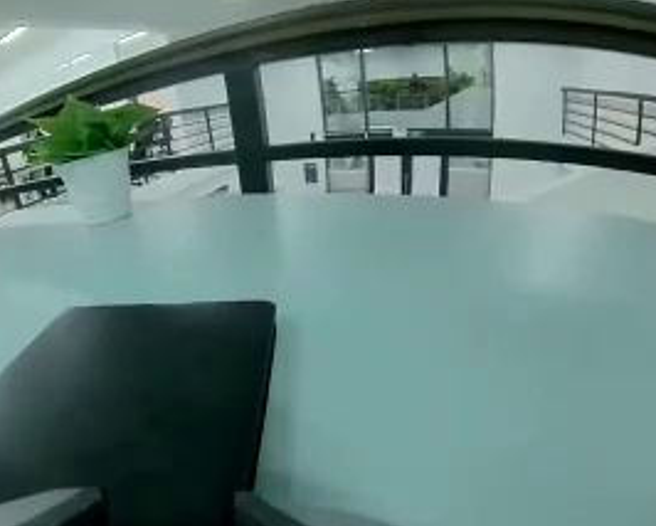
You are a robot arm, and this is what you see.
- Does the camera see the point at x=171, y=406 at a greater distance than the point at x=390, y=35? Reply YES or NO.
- NO
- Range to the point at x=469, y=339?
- 21.7 centimeters
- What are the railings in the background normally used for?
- Keeping people from falling
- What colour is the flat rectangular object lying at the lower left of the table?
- It is black.
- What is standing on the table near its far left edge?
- A potted plant
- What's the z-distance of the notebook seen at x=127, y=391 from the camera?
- 12.4 centimeters
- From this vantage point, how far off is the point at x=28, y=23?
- 272.0 centimeters
